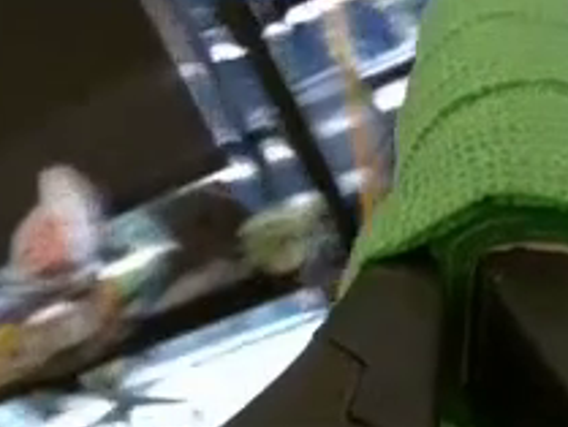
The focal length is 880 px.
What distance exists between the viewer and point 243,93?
3569 millimetres

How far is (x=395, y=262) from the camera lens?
0.313ft

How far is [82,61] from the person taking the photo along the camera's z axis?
145.12 inches

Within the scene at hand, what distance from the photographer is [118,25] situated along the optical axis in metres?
3.61

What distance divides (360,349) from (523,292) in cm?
2.0

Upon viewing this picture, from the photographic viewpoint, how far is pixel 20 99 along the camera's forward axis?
3804 mm

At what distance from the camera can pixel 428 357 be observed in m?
0.07

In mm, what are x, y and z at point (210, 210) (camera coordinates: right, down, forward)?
(-199, -12, 2491)

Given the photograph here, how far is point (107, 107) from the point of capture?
12.178ft

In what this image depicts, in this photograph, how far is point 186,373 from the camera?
12.764ft

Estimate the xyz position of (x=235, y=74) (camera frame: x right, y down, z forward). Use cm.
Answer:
(-19.2, -56.6, 356.0)

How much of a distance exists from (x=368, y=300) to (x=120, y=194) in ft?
12.41

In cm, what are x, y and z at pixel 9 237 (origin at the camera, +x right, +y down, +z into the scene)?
(-119.5, 9.8, 399.5)

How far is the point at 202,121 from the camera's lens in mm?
3630

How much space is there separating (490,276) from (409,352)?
0.02 meters
